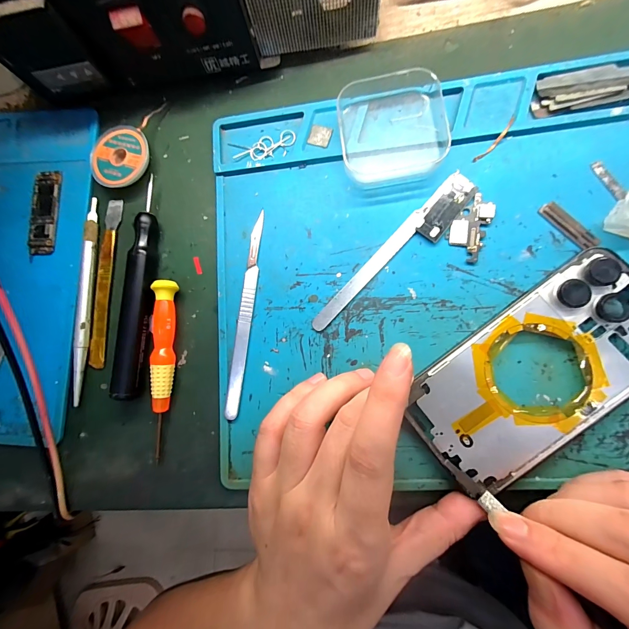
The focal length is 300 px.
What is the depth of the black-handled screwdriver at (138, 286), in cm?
20.2
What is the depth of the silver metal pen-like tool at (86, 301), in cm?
20.8
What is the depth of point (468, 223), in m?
0.181
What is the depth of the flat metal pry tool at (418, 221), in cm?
18.8
